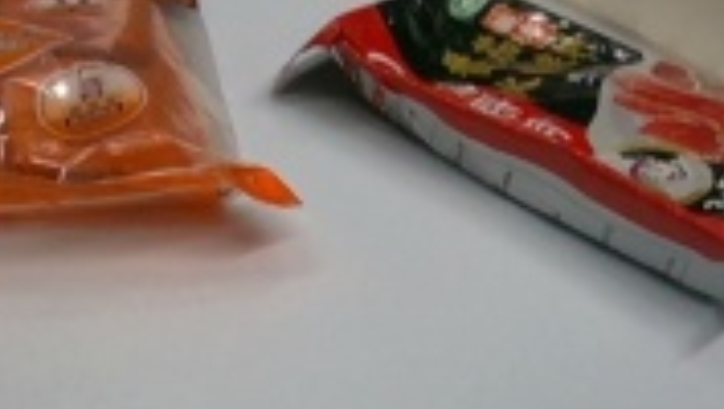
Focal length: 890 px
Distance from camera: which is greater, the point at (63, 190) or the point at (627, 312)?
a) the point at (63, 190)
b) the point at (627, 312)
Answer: b
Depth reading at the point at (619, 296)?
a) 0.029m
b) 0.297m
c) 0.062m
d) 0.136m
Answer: b
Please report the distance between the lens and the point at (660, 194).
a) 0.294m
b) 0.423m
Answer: a
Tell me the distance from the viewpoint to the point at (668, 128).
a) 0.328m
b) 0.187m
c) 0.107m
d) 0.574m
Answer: a
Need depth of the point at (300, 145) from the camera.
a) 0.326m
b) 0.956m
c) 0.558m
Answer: a
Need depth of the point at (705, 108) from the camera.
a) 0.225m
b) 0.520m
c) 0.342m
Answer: c
